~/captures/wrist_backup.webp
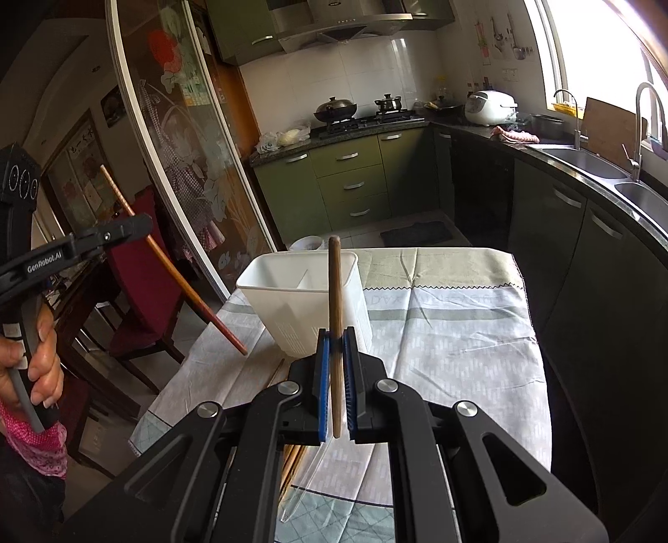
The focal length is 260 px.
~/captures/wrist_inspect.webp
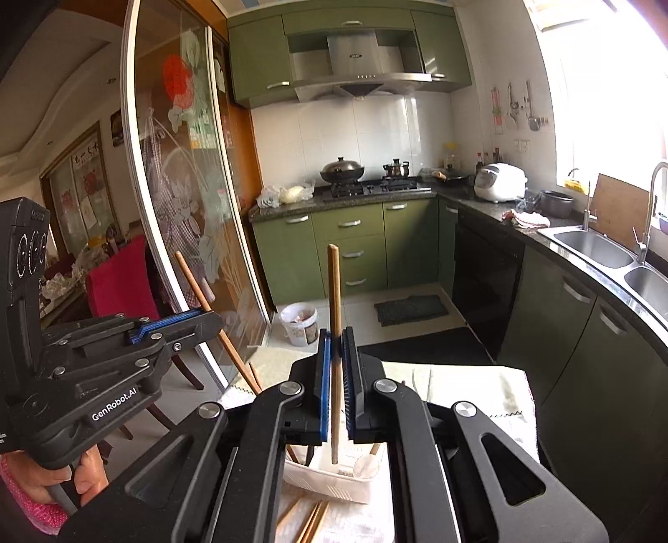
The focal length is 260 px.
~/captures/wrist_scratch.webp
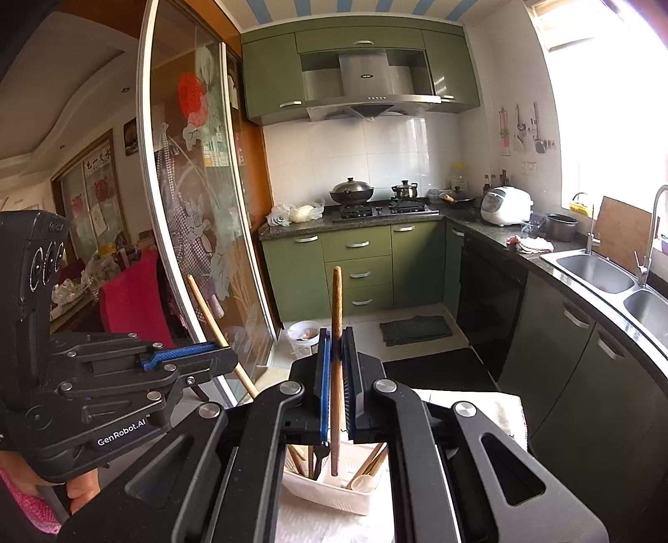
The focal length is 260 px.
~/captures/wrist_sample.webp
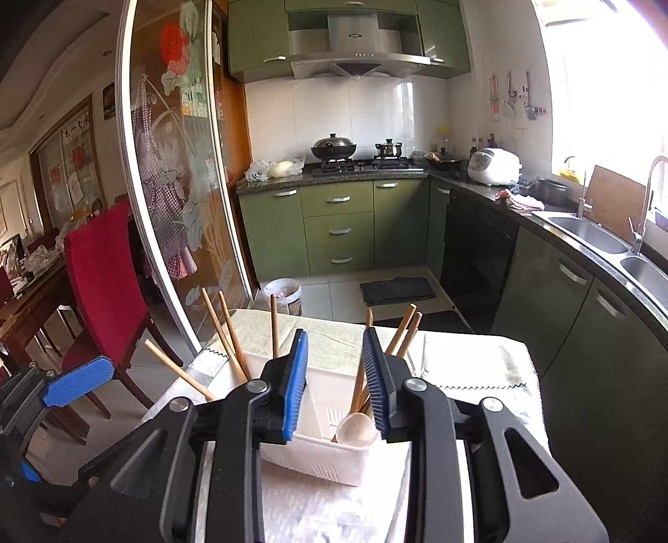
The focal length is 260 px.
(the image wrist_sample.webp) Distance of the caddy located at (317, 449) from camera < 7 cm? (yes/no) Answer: No
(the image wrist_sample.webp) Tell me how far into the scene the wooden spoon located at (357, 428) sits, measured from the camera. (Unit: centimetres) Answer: ~13.7 cm
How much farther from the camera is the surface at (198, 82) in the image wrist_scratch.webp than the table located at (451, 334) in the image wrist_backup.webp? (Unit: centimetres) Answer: 49.0 cm
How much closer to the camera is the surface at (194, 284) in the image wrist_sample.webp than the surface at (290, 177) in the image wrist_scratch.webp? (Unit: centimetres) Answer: 105.2 cm
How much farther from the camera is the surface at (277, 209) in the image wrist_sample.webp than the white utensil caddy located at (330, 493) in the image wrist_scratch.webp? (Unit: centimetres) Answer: 138.2 cm
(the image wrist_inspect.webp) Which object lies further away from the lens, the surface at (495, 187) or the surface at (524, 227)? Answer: The surface at (495, 187)
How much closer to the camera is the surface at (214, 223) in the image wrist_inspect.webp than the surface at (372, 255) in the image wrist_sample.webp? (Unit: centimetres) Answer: 66.5 cm
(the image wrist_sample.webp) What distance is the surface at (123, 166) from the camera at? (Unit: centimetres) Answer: ~51.6 cm
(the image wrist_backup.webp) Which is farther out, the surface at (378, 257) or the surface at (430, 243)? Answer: The surface at (430, 243)
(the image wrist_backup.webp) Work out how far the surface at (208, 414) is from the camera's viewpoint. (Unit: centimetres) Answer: ~6.3 cm
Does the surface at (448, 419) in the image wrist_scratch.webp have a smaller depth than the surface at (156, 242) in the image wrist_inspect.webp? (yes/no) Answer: Yes
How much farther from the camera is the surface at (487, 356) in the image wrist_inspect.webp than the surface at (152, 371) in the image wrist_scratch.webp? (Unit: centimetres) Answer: 110.7 cm
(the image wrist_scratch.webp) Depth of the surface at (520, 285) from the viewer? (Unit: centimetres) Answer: ~87.0 cm
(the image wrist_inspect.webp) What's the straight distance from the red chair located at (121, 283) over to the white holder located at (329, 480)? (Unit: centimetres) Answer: ~101.6 cm
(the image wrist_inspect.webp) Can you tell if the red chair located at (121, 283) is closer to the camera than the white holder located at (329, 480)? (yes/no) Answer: No
